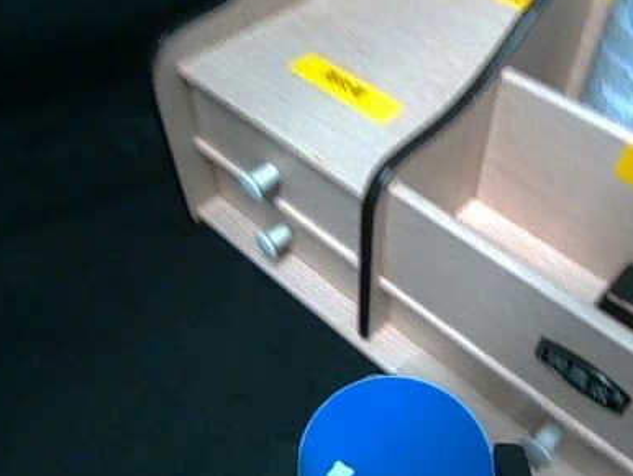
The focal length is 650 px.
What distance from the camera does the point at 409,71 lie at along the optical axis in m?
0.255

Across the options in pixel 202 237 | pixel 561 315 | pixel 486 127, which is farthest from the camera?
pixel 202 237

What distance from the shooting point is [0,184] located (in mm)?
341

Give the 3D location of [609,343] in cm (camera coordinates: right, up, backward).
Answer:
(7.8, -2.8, -16.5)

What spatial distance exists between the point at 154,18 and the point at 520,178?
1.000 ft

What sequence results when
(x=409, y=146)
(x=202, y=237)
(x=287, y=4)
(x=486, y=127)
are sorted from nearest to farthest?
1. (x=409, y=146)
2. (x=486, y=127)
3. (x=287, y=4)
4. (x=202, y=237)

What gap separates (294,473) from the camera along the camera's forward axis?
0.148 meters

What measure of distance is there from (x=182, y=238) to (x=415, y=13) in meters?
0.147

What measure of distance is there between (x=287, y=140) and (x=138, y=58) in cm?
22.2

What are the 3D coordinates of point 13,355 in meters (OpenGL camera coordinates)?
(-0.124, -0.049, -0.273)

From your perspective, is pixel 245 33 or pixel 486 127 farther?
pixel 245 33

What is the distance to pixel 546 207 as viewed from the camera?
232mm

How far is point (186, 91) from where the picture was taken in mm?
270

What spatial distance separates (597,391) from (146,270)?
0.201 metres

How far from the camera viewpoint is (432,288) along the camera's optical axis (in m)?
0.215

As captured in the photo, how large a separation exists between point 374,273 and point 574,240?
0.245ft

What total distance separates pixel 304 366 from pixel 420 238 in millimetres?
87

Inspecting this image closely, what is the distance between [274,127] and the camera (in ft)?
0.771

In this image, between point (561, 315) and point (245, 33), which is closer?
point (561, 315)

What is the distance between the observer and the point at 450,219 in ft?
0.634

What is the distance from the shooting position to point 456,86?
0.248m

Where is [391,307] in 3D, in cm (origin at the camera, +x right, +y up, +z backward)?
(3.0, -2.8, -25.6)

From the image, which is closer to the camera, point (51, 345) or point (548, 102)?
point (548, 102)
